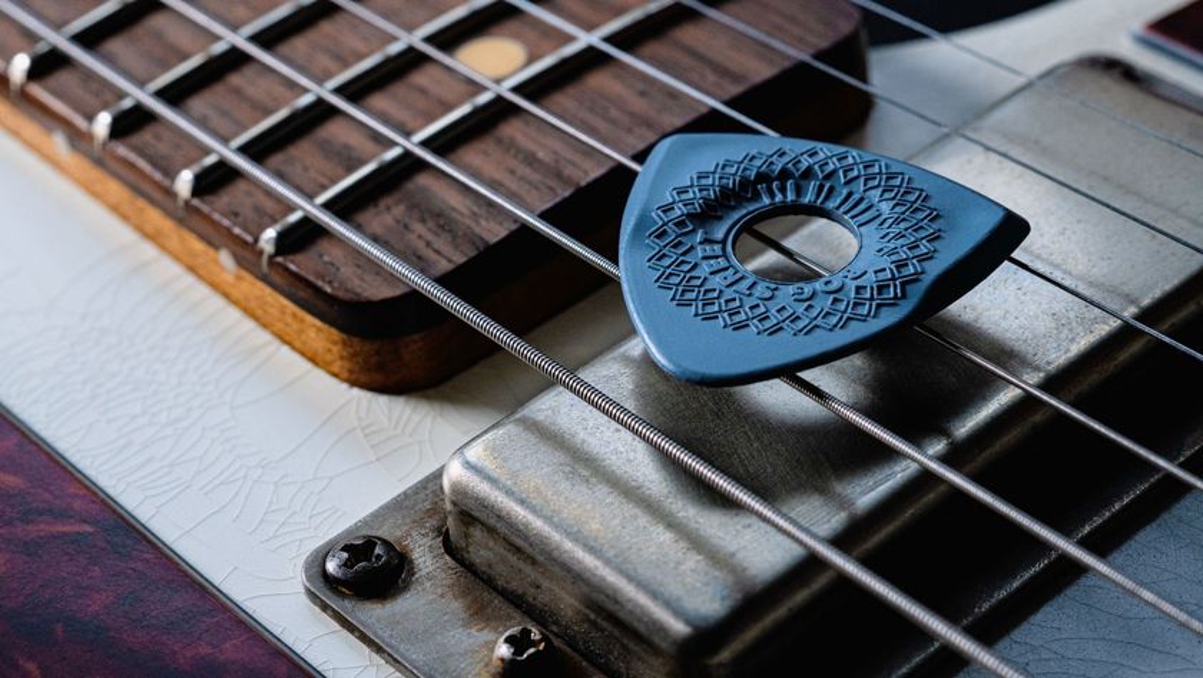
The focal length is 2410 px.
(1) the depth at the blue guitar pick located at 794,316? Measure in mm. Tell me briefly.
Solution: Somewhere near 161 mm.
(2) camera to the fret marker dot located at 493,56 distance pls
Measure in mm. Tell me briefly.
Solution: Roughly 208 mm.
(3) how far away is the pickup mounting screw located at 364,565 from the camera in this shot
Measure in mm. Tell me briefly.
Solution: 168 mm, roughly.
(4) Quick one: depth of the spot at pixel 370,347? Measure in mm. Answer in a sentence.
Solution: It's 181 mm away.
